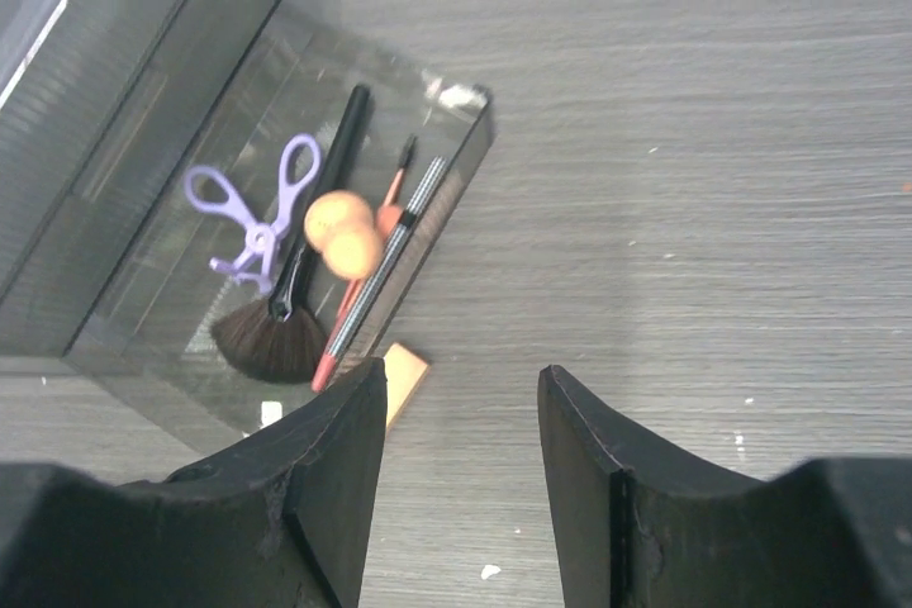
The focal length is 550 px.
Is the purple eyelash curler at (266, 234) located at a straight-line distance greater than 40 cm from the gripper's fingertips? no
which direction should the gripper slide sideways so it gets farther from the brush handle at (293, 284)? right
